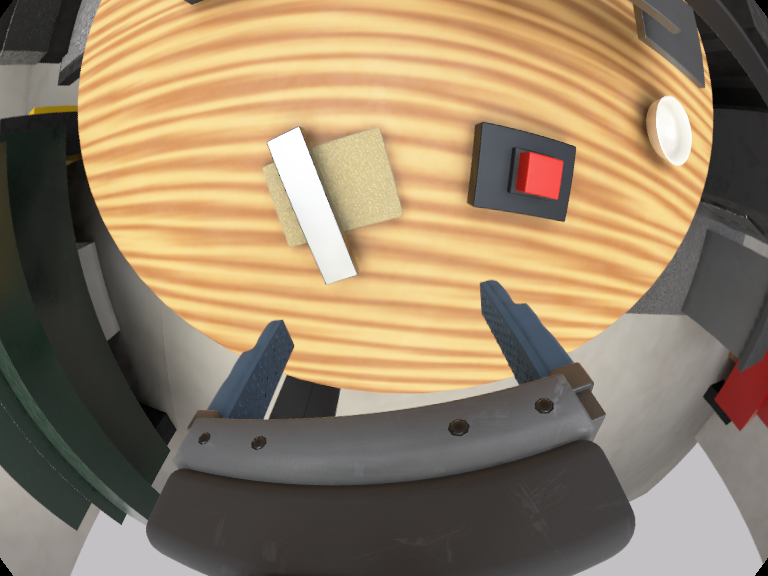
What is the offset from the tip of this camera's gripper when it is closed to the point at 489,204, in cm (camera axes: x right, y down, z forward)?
(12.2, -11.1, 14.5)

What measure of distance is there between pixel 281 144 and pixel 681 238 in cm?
69.5

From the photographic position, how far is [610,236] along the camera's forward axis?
33.5 cm

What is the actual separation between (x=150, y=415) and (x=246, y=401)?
2.67 metres

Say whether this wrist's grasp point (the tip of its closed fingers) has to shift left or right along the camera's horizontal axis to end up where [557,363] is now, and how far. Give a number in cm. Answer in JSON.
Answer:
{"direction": "right", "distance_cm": 5.9}

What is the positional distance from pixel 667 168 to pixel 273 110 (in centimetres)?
61.7

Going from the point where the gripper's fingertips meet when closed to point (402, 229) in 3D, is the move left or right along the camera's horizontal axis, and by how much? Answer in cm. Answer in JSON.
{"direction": "right", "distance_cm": 2.5}

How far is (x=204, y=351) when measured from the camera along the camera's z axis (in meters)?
1.40

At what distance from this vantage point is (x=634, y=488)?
9.591ft

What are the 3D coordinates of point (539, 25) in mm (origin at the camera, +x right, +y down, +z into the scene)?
(204, -344, 214)

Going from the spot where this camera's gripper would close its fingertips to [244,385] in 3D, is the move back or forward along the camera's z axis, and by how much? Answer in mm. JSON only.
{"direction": "back", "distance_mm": 49}

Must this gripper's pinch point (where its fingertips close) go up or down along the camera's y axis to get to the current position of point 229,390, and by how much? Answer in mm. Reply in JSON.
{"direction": "down", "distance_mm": 27}

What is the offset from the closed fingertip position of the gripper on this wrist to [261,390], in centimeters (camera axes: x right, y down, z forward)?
(-5.5, 3.1, -3.8)

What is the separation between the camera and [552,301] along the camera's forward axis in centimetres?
38.3

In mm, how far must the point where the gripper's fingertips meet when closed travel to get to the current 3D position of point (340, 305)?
245

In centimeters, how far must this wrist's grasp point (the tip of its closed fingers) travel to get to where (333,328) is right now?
26.8

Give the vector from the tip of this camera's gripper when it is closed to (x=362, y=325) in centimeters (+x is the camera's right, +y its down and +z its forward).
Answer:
(-2.9, 3.8, 25.1)

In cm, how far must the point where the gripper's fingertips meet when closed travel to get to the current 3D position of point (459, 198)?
23.3

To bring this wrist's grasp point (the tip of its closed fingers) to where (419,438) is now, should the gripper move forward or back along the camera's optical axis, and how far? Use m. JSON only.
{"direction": "back", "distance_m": 0.098}

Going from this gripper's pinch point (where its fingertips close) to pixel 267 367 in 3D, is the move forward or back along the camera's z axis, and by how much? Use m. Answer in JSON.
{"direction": "back", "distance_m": 0.027}
